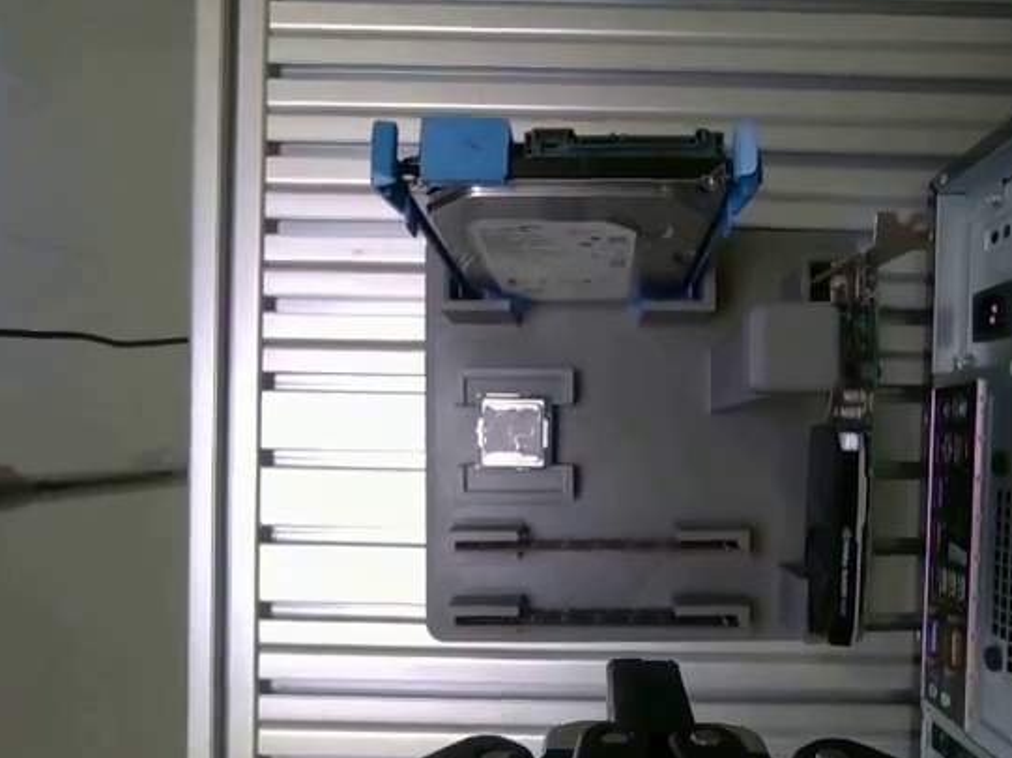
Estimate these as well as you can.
Operator: From where this photo was taken, how far away is the square silver processor at (513, 423)? Measure in cm. Number only.
Robot: 35.9
Operator: Find the true width of the square silver processor at (513, 423). Measure in cm. Number only.
Robot: 3.4
